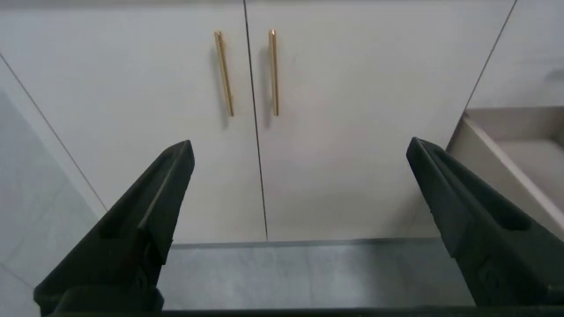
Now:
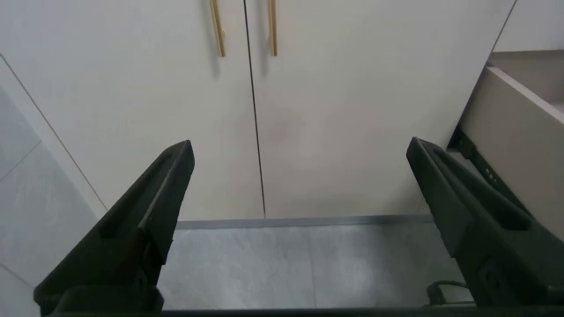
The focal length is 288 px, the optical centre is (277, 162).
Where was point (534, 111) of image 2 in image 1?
[498, 166]
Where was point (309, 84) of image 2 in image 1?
[307, 135]
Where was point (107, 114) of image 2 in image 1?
[128, 158]
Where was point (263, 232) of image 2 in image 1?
[266, 251]
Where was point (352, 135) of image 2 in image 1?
[345, 174]
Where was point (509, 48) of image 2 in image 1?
[481, 107]
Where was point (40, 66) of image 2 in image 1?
[72, 121]
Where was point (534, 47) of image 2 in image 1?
[501, 106]
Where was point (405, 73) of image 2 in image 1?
[391, 126]
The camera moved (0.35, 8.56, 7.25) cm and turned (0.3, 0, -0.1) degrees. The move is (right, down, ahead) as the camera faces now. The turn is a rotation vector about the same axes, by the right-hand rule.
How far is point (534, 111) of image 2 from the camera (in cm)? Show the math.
Match in image 1: (498, 166)
Lens distortion: too large to triangulate
Depth ≈ 41.8 cm
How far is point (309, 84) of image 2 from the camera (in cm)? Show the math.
Match in image 1: (307, 135)
Lens distortion: small
With the camera's turn undone = (307, 135) rotated by (-0.3, 0, 0.1) degrees = (307, 137)
Parallax in y = 137 - 84 = 53 px
Pixels from centre = 137 - 162 = -25 px
Depth = (focal length × move down - pixels from centre × move ahead) / parallax = (288 × 8.56 - (-25) × 7.25) / 53 = (2465.28 - (-181.25)) / 53 = 2646.53 / 53 = 49.9 cm
